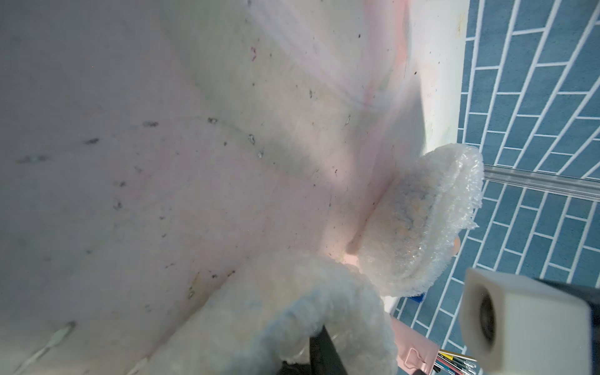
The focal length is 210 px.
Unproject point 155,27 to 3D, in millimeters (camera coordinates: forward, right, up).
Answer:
(67, -44, 51)

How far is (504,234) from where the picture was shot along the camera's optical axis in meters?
0.590

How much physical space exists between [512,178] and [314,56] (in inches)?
30.37

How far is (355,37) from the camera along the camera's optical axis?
0.137 meters

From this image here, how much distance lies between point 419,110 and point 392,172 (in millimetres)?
84

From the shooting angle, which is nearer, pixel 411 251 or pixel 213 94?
pixel 213 94

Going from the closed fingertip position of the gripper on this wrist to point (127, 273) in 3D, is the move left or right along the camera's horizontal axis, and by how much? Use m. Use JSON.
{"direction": "left", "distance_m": 0.064}

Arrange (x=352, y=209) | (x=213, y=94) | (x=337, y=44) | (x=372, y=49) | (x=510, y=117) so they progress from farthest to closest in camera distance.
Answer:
(x=510, y=117)
(x=352, y=209)
(x=372, y=49)
(x=337, y=44)
(x=213, y=94)

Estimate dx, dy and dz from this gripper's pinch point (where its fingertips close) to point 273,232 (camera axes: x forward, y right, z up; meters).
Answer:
(0.038, -0.014, 0.030)

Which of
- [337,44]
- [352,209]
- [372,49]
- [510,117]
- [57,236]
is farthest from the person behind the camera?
[510,117]

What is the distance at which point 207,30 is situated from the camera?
0.077 m

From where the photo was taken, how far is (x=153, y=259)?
0.283 ft

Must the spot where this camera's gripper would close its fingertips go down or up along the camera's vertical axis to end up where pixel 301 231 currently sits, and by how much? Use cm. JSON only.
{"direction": "up", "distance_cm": 2.7}

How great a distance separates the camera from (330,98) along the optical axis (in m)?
0.136

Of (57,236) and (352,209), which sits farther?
(352,209)

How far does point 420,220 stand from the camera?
20.4cm

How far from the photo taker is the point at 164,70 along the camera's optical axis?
71 mm

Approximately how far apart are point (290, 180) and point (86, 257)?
3.74 inches

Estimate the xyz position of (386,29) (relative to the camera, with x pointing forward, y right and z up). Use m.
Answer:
(0.160, 0.070, 0.120)

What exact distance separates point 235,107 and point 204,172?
0.099 ft

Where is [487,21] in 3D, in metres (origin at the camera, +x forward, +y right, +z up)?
(0.329, 0.302, 0.260)

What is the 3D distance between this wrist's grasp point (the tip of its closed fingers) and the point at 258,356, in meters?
0.029

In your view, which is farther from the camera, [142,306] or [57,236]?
[142,306]

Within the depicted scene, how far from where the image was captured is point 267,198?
122 millimetres

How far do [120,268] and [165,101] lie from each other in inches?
2.37

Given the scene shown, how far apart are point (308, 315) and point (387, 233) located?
16.4cm

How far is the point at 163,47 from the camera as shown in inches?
2.73
